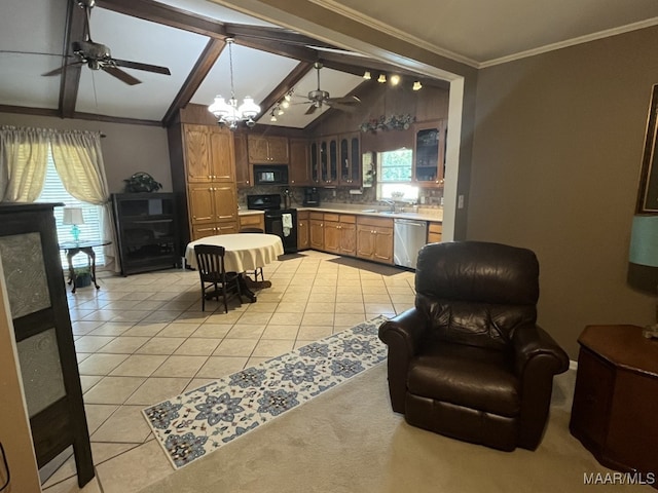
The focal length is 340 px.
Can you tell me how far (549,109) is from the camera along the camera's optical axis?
2615mm

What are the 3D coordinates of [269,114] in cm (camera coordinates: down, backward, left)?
(-247, -634, 111)

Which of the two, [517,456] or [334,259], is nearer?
[517,456]

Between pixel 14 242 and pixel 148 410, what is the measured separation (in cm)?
140

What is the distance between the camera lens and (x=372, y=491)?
162 centimetres

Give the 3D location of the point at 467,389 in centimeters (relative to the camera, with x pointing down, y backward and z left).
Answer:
(76, -181, -74)

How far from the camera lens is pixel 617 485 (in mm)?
1651

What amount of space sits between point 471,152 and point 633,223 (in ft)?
4.72

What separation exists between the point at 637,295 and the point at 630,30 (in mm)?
1778

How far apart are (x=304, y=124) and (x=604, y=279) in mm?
5931

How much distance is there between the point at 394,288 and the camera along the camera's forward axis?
184 inches

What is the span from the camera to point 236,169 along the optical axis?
21.2 feet

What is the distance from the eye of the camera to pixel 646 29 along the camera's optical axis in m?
2.17

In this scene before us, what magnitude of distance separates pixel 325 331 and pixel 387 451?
158 cm

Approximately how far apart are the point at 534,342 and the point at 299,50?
14.6ft

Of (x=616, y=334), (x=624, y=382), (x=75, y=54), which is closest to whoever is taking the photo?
(x=624, y=382)

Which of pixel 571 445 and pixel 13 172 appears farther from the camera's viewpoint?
pixel 13 172

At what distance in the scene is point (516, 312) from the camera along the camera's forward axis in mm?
2223

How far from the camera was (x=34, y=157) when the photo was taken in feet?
15.3

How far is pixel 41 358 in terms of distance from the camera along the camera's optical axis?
153 cm

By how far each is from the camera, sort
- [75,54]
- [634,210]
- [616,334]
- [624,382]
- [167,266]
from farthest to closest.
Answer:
[167,266]
[75,54]
[634,210]
[616,334]
[624,382]

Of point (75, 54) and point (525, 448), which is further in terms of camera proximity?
point (75, 54)

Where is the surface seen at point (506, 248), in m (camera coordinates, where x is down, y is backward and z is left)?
(0.01, -2.34, -1.22)
